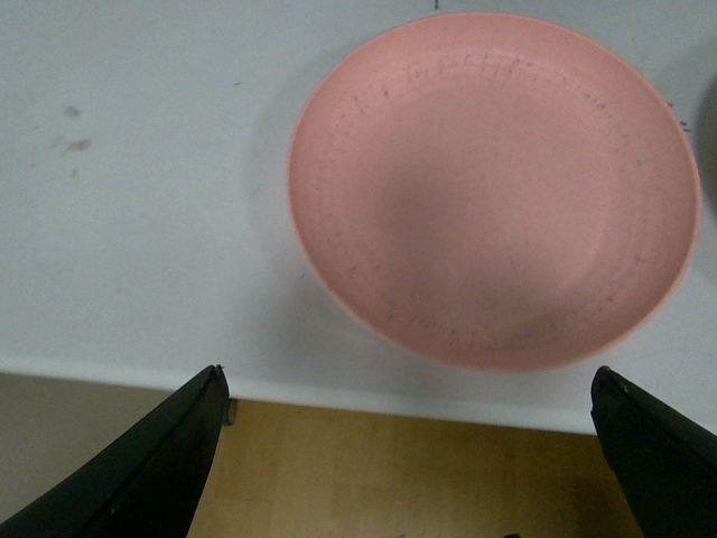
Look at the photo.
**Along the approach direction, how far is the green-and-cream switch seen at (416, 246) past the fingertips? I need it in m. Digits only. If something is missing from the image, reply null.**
null

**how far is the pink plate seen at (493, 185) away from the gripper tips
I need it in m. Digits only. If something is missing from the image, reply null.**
0.201

